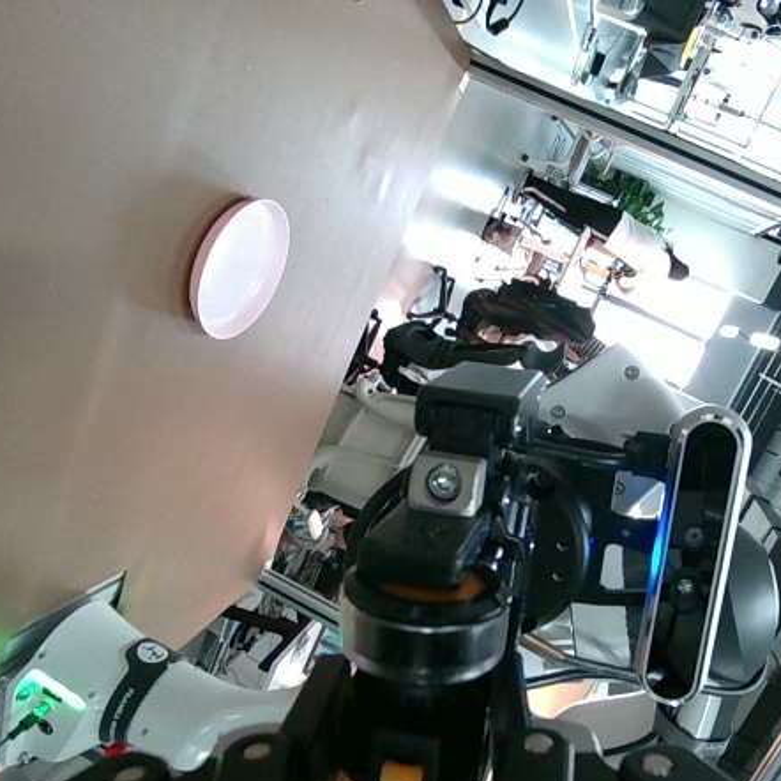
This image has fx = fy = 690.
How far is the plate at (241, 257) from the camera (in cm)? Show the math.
Actual size ≈ 17.5 cm
Opposite edges: (215, 336), (260, 200)
Size in the image = √((260 - 215)² + (336 - 200)²) = 143 px
Depth = focal length × actual size / size in the image = 690 × 17.5 / 143 = 84.4 cm
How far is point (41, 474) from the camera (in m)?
0.69
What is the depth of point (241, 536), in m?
1.31
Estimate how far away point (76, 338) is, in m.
0.65
